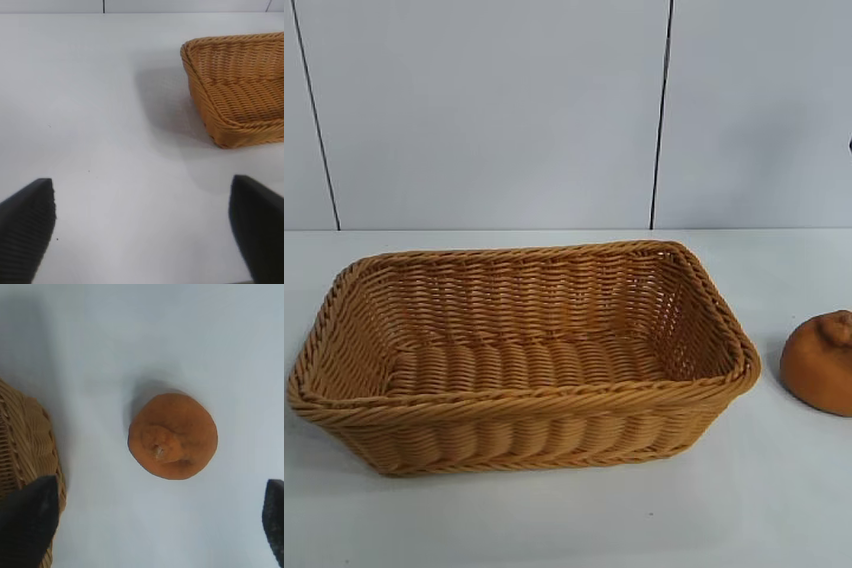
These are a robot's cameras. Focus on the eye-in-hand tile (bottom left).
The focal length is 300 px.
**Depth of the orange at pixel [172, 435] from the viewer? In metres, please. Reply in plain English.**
In camera coordinates, the orange at pixel [172, 435] has a depth of 0.26 m.

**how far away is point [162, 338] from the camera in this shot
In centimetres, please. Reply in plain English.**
Point [162, 338] sits 30 cm from the camera.

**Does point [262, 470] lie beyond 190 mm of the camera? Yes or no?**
yes

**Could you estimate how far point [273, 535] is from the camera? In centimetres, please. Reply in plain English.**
In this image, the depth of point [273, 535] is roughly 11 cm.

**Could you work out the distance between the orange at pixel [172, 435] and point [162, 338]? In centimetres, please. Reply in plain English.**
The orange at pixel [172, 435] and point [162, 338] sit about 11 cm from each other.

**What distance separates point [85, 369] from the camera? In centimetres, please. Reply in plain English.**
The distance between the lens and point [85, 369] is 32 cm.

